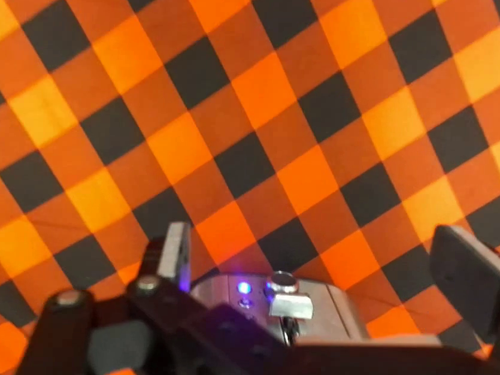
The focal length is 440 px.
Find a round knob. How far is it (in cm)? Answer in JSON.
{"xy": [282, 283], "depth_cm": 33.1}
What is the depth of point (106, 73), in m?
0.348
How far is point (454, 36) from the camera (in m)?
0.342
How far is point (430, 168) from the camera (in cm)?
36.3
